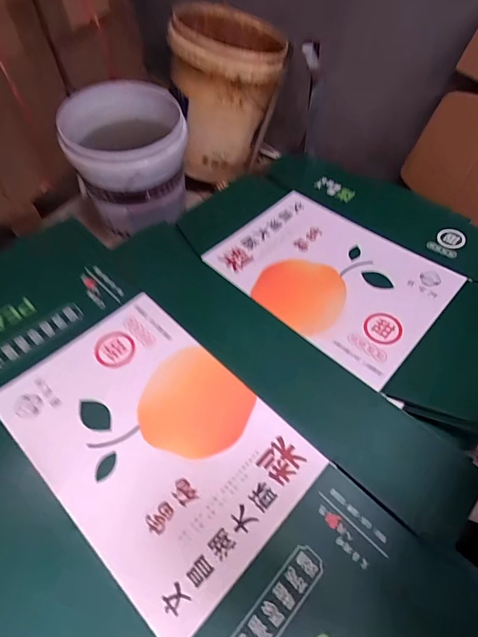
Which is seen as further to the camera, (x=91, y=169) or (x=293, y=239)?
(x=91, y=169)

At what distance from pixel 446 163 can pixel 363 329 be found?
2.215 feet

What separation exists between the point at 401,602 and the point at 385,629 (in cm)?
4.0

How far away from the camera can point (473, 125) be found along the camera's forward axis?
3.020ft

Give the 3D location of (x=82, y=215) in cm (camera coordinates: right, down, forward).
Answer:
(-47.9, -31.6, 118.9)

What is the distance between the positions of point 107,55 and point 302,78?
20.60 inches

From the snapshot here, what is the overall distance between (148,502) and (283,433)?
0.207m

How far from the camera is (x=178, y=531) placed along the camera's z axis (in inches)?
20.06

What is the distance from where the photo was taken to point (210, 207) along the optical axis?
40.97 inches

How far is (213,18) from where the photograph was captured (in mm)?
1091

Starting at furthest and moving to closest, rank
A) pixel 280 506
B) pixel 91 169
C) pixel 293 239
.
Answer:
1. pixel 91 169
2. pixel 293 239
3. pixel 280 506

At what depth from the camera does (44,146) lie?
1.047 metres

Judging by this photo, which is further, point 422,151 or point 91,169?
point 422,151

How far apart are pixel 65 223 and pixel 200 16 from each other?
0.781 meters

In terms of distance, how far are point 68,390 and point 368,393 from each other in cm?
46.8

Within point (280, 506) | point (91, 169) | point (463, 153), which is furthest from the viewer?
point (463, 153)

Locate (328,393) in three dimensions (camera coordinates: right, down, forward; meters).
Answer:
(0.142, 0.118, 0.615)

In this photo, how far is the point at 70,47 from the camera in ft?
3.052

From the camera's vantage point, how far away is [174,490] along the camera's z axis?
0.535 metres

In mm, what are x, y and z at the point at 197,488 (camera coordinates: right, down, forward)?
(-57, 232, 539)

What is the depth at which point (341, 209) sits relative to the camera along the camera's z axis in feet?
2.829

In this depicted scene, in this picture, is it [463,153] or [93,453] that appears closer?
[93,453]

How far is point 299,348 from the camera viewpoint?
64.7 centimetres
